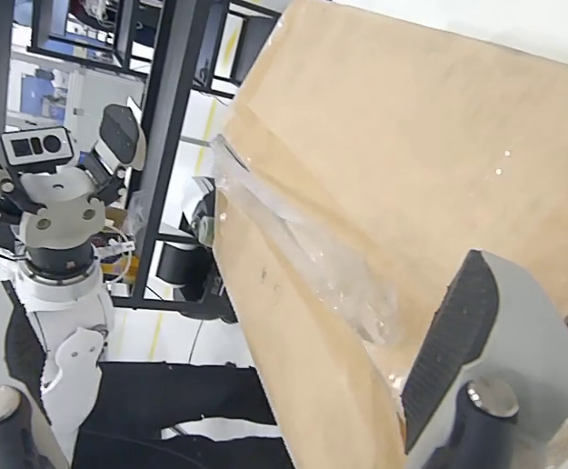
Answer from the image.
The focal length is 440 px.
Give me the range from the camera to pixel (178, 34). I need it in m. approximately 0.790 m
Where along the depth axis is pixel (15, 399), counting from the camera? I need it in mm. approximately 74 mm
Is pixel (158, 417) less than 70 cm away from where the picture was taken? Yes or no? no
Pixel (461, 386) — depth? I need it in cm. approximately 7.7 cm
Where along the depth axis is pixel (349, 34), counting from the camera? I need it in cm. approximately 25.8 cm
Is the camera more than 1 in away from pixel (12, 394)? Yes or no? yes
